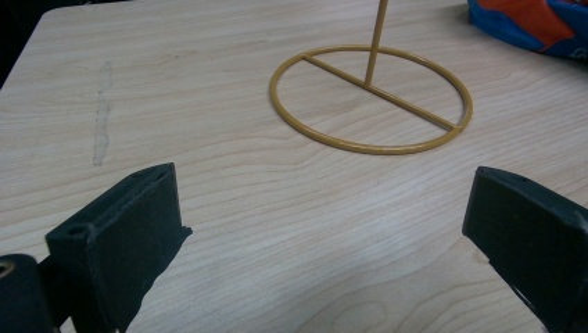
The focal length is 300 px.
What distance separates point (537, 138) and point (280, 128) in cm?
17.8

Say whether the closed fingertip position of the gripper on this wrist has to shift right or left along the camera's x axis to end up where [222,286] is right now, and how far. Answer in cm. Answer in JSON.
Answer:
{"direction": "left", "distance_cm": 4.1}

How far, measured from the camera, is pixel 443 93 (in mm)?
246

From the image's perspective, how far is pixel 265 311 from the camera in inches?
4.91

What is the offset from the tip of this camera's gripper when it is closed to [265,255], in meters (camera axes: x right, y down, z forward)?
(-0.023, 0.035, 0.029)

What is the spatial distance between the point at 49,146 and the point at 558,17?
1.398ft

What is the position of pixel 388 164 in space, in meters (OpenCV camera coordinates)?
(0.059, -0.002, 0.188)

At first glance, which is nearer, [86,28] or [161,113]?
[161,113]

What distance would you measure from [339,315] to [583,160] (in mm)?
191

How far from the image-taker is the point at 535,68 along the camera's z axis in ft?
0.92

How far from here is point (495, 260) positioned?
0.08 m

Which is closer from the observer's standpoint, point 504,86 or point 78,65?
point 504,86

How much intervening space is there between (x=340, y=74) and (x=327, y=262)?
17.7 centimetres

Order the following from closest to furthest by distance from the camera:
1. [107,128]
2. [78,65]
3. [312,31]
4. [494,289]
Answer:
1. [494,289]
2. [107,128]
3. [78,65]
4. [312,31]

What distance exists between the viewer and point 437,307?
126 mm

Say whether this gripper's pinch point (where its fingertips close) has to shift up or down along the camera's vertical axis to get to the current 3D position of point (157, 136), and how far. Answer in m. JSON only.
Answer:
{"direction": "up", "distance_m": 0.028}

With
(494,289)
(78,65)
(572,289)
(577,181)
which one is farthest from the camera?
(78,65)

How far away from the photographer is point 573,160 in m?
0.19

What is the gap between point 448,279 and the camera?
13.5 centimetres

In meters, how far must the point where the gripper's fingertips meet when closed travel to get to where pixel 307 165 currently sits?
0.07

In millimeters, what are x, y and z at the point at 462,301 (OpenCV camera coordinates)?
(72, 58, 128)

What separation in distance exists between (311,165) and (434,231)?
7.7 cm

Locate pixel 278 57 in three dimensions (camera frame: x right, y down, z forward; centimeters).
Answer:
(-1.6, -10.6, 29.2)

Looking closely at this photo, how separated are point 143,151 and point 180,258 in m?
0.09

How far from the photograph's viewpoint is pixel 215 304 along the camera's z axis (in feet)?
0.41

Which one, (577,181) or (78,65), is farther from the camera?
(78,65)

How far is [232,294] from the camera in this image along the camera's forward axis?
13.0 cm
